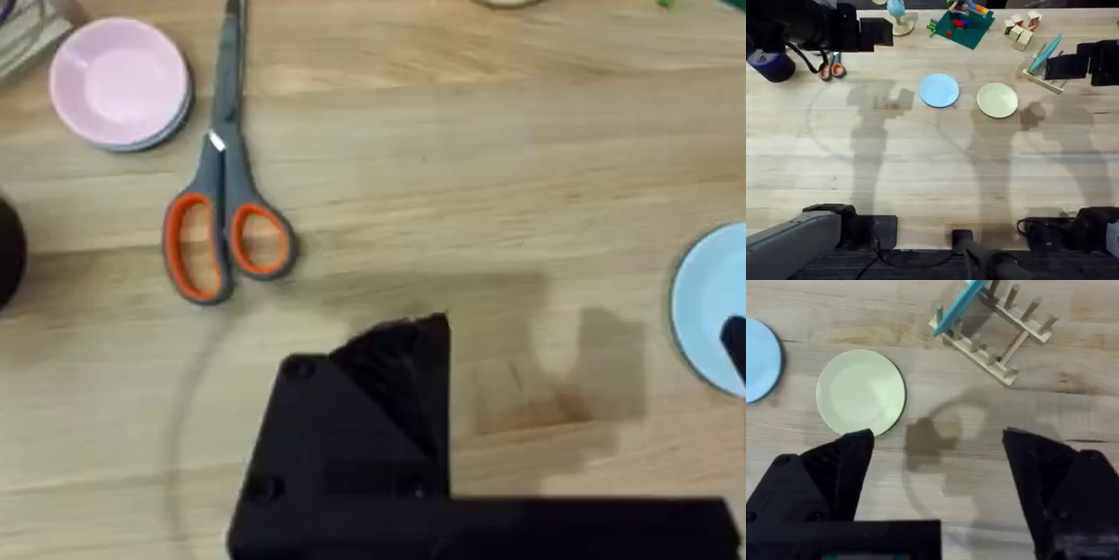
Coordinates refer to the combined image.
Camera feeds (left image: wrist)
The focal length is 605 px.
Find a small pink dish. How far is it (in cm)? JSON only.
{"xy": [124, 82], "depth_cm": 37.5}
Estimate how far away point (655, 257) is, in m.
0.40
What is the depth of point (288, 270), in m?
0.38
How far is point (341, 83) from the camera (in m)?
0.40
